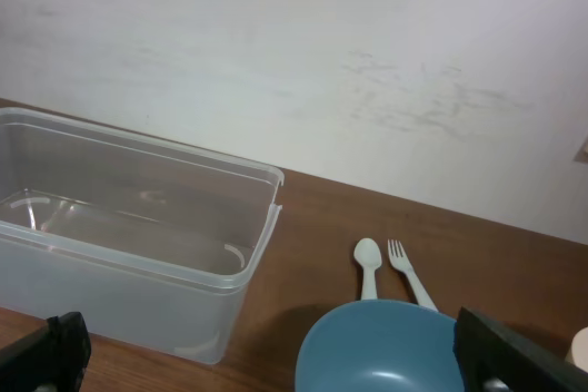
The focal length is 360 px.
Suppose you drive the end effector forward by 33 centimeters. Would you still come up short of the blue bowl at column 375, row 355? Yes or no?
no

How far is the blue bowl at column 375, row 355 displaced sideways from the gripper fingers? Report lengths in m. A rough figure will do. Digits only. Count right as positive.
+0.09

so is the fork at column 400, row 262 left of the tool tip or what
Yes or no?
no

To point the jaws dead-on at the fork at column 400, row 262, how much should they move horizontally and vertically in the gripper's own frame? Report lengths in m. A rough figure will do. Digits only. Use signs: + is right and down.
+0.16, +0.17

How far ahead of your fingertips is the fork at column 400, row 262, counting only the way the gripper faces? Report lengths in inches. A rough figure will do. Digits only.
11

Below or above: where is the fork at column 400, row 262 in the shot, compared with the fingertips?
above

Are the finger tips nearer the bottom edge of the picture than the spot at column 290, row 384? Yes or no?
no

